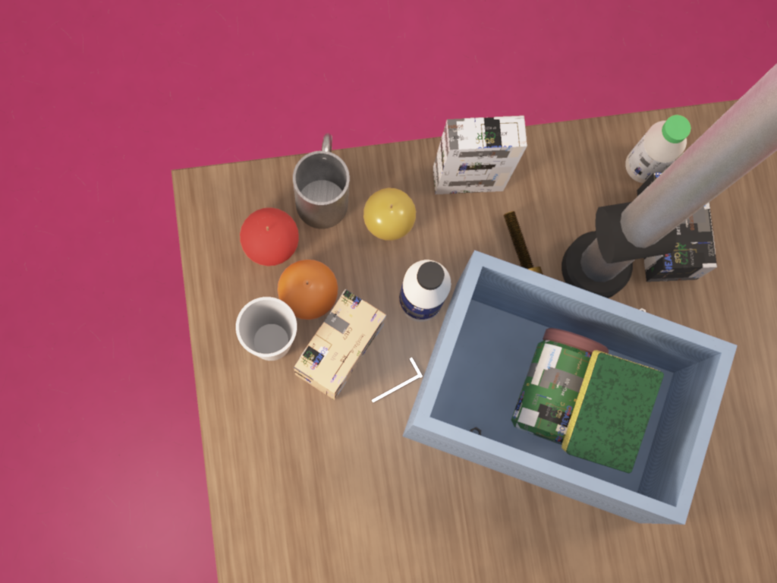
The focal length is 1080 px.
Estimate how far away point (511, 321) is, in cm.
132.3
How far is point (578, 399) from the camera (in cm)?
116.3
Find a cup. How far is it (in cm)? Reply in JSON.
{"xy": [266, 328], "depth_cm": 130.5}
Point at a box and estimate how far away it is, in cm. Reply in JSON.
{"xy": [479, 154], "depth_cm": 121.0}
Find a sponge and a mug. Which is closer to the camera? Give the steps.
Sponge: at (612, 411), depth ≈ 114.5 cm
Mug: at (321, 187), depth ≈ 134.4 cm
Depths: 114.5 < 134.4
Answer: sponge
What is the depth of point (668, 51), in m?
2.373
